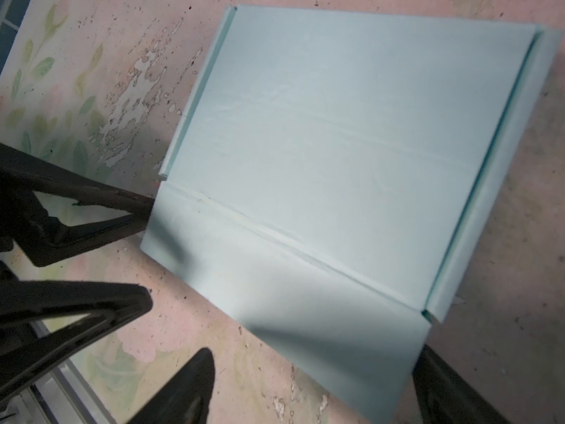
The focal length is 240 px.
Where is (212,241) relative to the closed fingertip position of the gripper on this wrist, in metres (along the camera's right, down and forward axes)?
(-0.044, -0.040, 0.032)

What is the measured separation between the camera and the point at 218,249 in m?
0.12

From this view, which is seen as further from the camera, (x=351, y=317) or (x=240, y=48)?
(x=240, y=48)

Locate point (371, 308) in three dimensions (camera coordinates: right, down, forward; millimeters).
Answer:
(33, 33, 83)

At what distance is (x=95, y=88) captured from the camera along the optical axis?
0.935 feet

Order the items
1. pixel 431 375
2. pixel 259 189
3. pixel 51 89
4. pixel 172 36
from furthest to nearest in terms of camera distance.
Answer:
pixel 51 89
pixel 172 36
pixel 259 189
pixel 431 375

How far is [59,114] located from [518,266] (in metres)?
0.44

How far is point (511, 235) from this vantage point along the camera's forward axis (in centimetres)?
9.8

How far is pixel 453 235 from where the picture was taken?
0.07 metres

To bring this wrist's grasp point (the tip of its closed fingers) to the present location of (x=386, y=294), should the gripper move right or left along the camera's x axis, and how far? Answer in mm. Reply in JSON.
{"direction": "right", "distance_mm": 27}

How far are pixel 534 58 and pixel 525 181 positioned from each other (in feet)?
0.17

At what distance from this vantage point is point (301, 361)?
0.09 meters

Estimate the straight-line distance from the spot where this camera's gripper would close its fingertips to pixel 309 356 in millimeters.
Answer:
1

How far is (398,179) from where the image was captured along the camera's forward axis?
8.6 centimetres

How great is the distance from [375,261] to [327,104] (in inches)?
2.61

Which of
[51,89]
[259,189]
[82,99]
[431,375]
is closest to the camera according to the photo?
[431,375]

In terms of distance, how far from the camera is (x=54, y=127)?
31.1cm

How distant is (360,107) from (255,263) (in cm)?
7.8

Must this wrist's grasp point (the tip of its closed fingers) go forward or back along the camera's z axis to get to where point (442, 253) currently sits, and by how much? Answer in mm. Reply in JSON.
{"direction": "back", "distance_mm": 17}

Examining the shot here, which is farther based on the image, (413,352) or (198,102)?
(198,102)

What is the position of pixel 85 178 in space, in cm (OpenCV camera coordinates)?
(-10.2, -1.6, 14.0)

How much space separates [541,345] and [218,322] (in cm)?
16.9

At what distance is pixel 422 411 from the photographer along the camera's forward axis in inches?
3.01

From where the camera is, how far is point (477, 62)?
0.08 m

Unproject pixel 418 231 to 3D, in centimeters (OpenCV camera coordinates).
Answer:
(4.8, 0.7, 8.0)

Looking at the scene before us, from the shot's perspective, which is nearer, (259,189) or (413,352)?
(413,352)

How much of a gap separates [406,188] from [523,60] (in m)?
0.06
